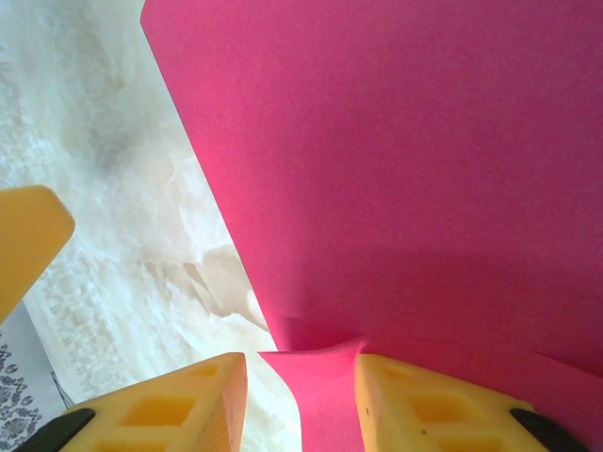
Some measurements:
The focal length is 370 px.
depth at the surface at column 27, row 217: 3.4 inches
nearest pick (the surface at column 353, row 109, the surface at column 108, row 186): The surface at column 353, row 109
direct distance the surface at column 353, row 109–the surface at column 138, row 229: 4.7 inches
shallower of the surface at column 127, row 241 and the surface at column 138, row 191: The surface at column 138, row 191
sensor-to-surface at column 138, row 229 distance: 6.1 inches
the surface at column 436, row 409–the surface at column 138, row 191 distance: 4.9 inches
